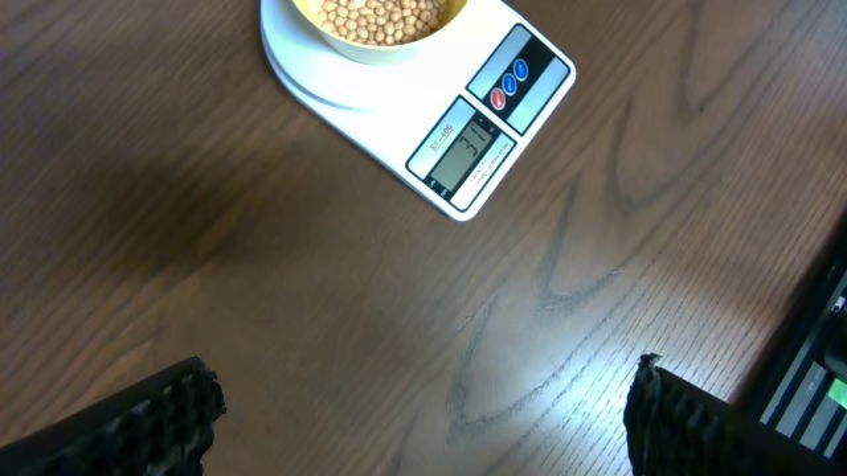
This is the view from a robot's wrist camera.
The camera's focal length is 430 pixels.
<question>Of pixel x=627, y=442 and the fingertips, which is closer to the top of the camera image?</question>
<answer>the fingertips</answer>
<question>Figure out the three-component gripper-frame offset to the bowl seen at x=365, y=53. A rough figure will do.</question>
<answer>37 mm to the left, then 59 mm up, then 213 mm forward</answer>
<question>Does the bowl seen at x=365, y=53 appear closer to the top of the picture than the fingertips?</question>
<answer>yes</answer>
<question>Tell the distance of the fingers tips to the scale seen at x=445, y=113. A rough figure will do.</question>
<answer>~246 mm</answer>
